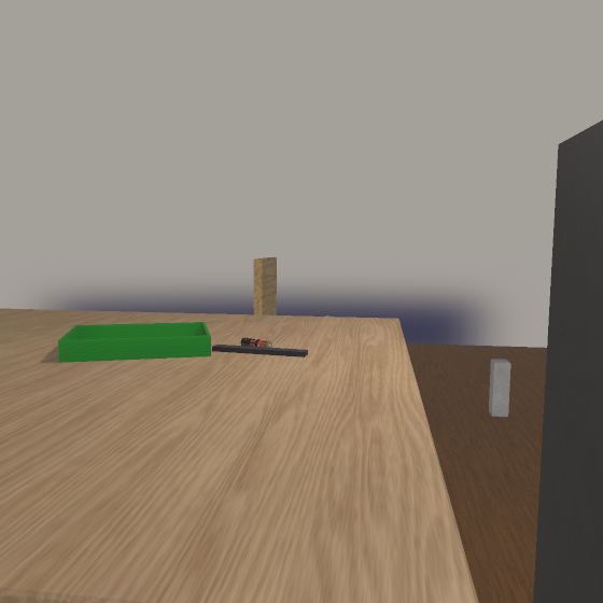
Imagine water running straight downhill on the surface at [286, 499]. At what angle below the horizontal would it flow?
Approx. 0 degrees

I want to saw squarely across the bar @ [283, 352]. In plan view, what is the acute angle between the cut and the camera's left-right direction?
Approx. 74 degrees

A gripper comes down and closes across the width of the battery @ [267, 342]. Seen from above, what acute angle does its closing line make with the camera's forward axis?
Approx. 36 degrees

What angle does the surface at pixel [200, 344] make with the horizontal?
Approx. 90 degrees

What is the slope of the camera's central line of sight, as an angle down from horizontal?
Approx. 6 degrees

